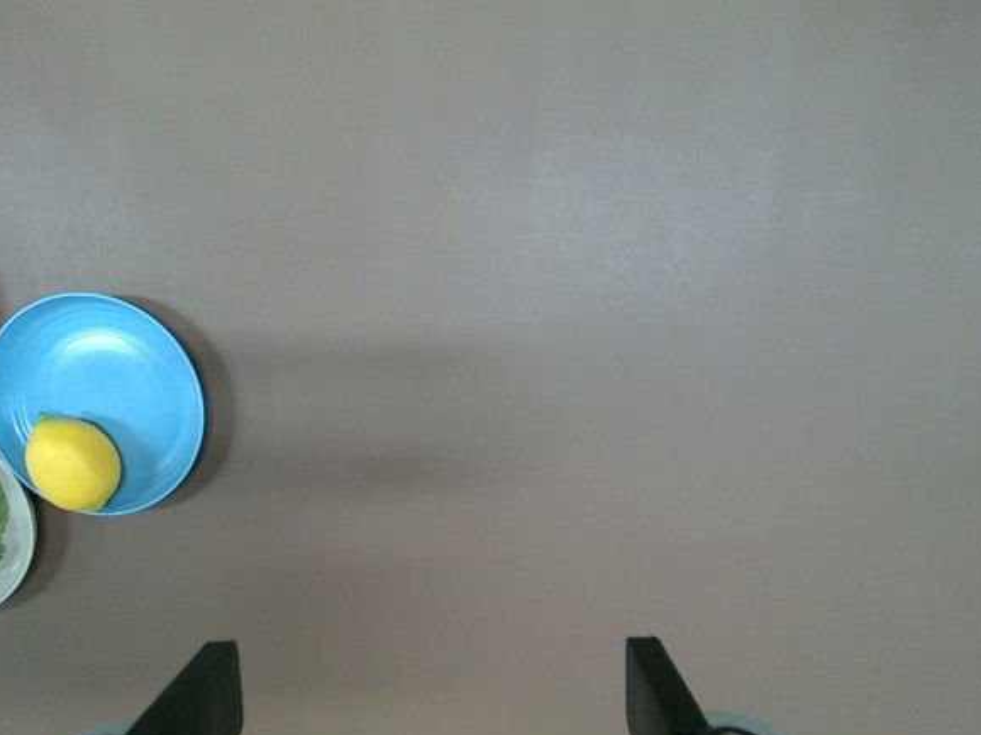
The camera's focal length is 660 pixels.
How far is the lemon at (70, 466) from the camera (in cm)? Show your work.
Real size ≈ 7.3 cm
Endpoints: (53, 502), (92, 423)
Size in the image = sqrt((92 - 53)^2 + (502 - 423)^2) = 88 px
Distance = focal length * real size / size in the image = 660 * 7.3 / 88 = 54.8 cm
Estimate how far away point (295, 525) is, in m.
0.604
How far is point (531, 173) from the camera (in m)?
0.534
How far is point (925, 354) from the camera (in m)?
0.550
